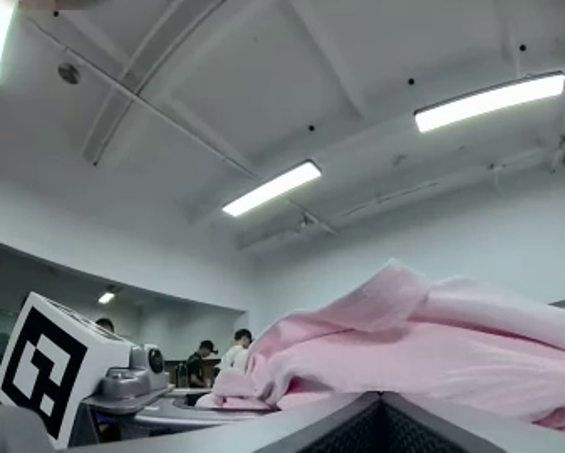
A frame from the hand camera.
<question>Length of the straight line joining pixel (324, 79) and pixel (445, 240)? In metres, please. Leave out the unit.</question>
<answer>2.07</answer>
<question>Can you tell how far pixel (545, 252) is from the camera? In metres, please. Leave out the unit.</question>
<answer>1.57</answer>
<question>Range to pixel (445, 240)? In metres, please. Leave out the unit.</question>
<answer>2.40</answer>
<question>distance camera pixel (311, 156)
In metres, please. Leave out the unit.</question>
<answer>2.57</answer>
